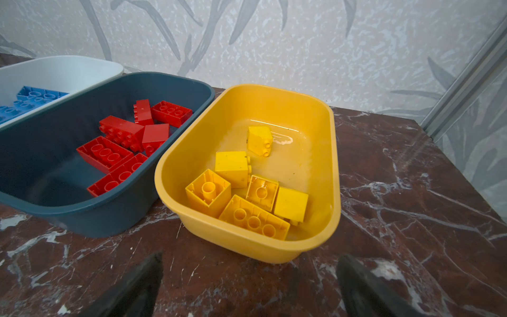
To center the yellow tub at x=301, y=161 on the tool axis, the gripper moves 8 centimetres right and 4 centimetres down.
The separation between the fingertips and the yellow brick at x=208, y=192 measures 10 centimetres.
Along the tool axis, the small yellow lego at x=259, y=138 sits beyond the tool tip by 18 centimetres.
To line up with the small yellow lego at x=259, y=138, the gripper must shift right.
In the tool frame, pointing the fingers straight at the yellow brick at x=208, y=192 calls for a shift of 4 centimetres left and 2 centimetres down.
